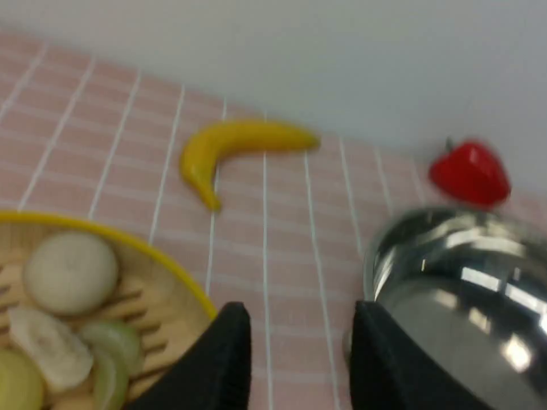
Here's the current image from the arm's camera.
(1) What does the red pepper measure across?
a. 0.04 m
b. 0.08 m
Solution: b
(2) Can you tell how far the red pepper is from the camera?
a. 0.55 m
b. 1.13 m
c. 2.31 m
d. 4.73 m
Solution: a
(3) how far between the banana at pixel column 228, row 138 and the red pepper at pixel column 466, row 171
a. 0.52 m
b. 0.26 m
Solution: b
